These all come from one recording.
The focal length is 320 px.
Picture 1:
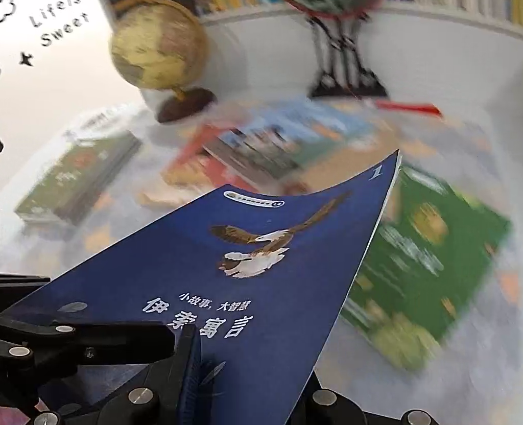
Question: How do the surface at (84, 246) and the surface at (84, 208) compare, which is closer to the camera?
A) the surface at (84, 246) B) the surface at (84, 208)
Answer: A) the surface at (84, 246)

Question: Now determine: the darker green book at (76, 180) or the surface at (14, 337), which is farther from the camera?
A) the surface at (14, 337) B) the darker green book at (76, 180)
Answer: B) the darker green book at (76, 180)

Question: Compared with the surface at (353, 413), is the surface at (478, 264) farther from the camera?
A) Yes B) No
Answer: A) Yes

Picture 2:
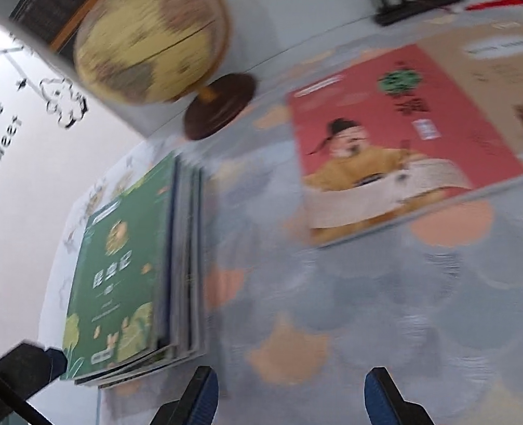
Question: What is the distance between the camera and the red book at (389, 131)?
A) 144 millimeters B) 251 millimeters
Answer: B) 251 millimeters

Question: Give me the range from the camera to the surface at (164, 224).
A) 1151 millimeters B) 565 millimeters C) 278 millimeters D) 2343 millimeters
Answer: C) 278 millimeters

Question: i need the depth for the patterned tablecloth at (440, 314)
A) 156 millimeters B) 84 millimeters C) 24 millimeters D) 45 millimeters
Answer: A) 156 millimeters

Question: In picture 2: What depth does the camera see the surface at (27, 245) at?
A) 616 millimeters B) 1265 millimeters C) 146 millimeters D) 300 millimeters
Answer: B) 1265 millimeters

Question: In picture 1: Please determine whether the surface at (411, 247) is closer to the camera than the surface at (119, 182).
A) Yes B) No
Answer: A) Yes

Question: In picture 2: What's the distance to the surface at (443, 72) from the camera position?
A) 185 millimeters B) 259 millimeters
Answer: B) 259 millimeters

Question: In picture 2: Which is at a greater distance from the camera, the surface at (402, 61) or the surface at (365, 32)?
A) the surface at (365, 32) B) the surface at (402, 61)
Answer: A) the surface at (365, 32)

